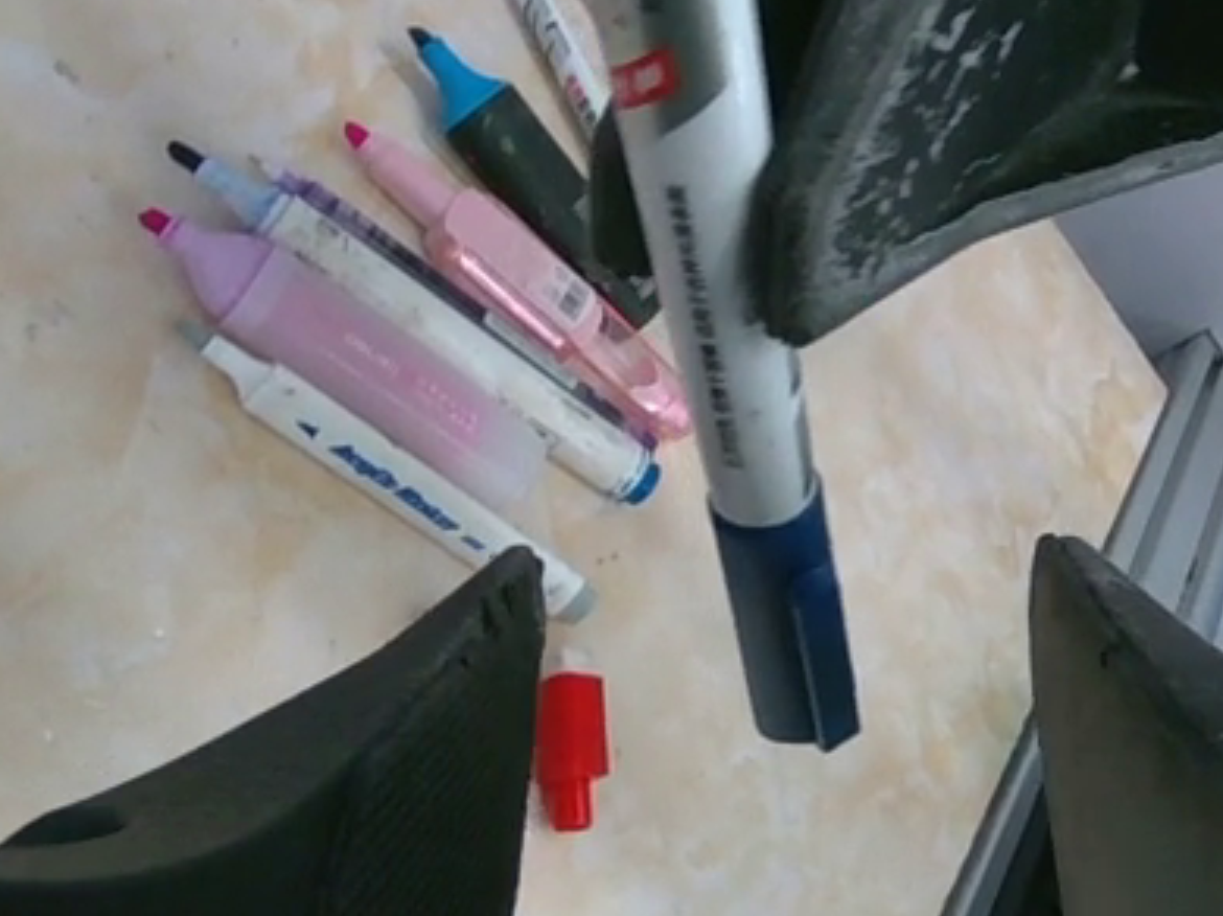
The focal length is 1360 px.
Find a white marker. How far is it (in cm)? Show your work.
Pixel: (308, 418)
Opposite edges: (201, 344), (588, 612)
Span in the image = √((588 − 201)² + (612 − 344)²) = 471 px
Physical span ≈ 10.5 cm
Distance = focal length × physical span ÷ span in the image = 1360 × 10.5 ÷ 471 = 30.3 cm
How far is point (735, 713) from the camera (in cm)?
35.7
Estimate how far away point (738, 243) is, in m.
0.10
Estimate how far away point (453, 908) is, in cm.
10.3
